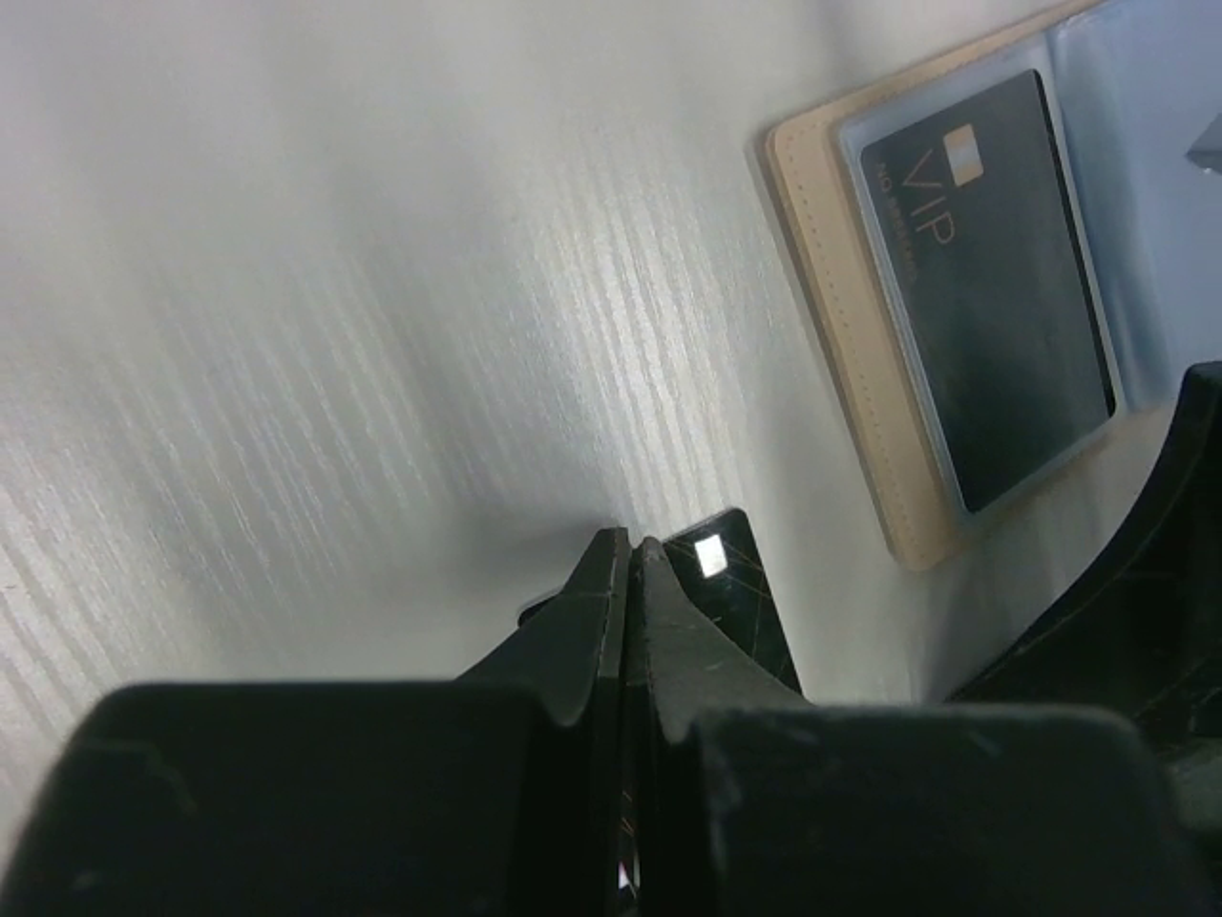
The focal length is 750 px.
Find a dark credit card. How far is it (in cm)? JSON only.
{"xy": [969, 195], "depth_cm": 15.9}
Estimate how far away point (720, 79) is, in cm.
14.4
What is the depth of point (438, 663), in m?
0.143
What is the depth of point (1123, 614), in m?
0.162
